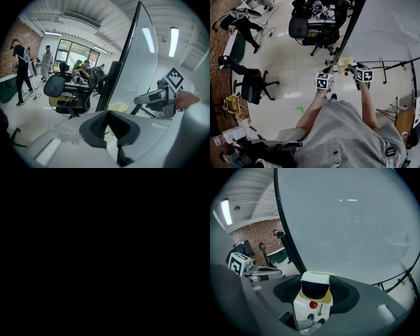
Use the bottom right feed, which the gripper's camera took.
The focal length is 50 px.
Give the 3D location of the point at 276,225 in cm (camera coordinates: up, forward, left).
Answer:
(186.3, 276.3, 274.9)

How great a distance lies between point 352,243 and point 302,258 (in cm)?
14.9

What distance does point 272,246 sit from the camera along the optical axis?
2.63 metres

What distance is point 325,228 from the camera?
0.09 m

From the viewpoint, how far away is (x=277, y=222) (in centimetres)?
279.1

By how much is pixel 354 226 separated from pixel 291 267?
2.10 m

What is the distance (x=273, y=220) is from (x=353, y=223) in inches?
171.77

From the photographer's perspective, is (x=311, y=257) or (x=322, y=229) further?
(x=311, y=257)

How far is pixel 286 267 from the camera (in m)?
1.85

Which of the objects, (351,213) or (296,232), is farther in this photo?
(296,232)

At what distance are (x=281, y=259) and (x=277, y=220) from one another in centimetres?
288.3

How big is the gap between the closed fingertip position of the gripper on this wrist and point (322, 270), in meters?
0.07

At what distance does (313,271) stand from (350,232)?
179 mm

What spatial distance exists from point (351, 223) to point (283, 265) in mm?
2611

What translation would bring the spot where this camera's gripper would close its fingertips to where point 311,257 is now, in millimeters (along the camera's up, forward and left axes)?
(33, 46, 6)

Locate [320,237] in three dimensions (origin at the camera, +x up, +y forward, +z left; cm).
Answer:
(3.0, 10.9, -1.1)

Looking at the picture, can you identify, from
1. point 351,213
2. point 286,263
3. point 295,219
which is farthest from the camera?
point 286,263

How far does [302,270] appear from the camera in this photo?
201 mm

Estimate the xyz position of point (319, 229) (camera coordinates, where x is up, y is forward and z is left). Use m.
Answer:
(0.046, 0.098, -0.008)

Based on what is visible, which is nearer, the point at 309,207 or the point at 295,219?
the point at 309,207

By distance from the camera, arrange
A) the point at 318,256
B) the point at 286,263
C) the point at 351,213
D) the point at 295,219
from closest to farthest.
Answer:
1. the point at 351,213
2. the point at 295,219
3. the point at 318,256
4. the point at 286,263

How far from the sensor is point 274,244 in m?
2.76

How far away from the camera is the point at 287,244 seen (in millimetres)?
142

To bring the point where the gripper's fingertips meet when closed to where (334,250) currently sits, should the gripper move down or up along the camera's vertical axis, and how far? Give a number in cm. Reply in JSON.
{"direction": "up", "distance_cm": 5.4}

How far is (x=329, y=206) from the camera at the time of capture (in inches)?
2.66

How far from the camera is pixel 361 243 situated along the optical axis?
3.27 inches

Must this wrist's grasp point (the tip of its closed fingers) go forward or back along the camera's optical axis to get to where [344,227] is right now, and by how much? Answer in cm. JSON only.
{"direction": "back", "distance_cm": 2.7}
